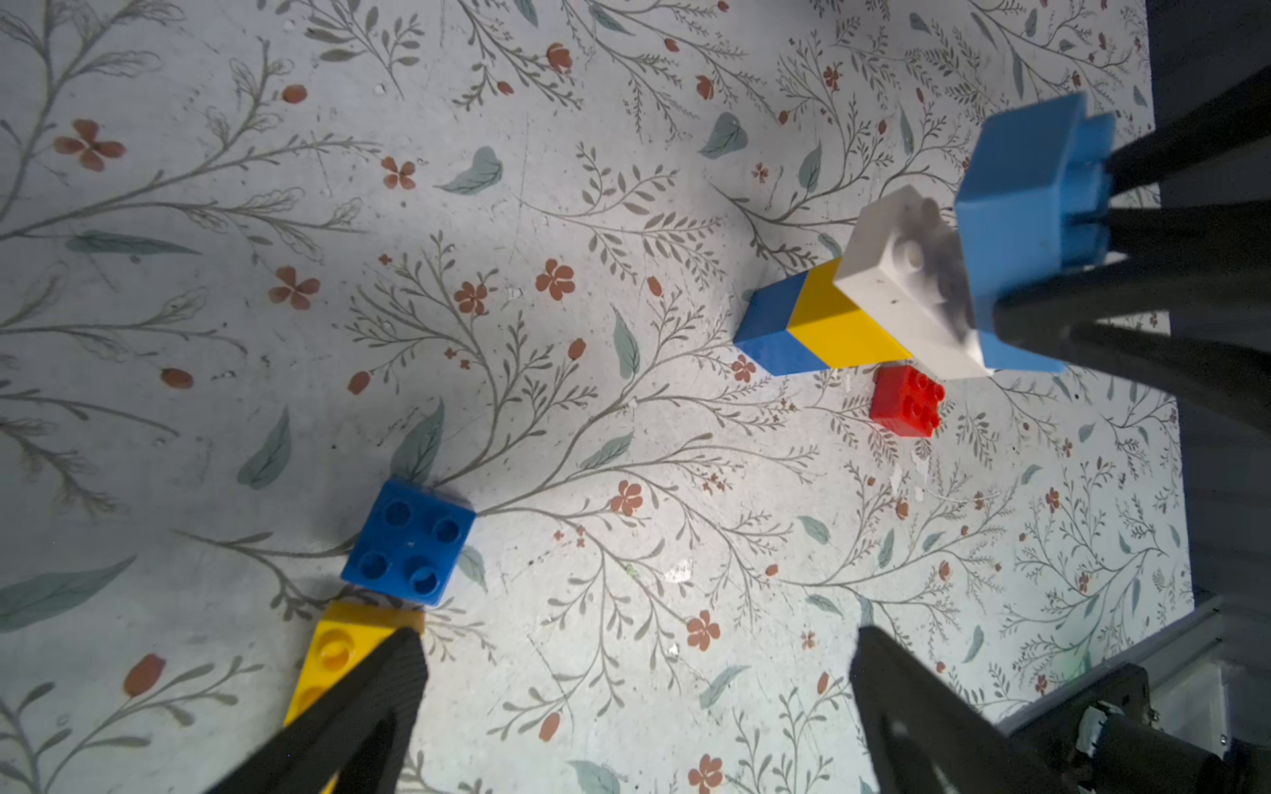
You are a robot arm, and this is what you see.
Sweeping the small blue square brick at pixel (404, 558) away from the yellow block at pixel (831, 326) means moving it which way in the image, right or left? left
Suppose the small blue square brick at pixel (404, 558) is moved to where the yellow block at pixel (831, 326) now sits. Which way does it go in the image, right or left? right
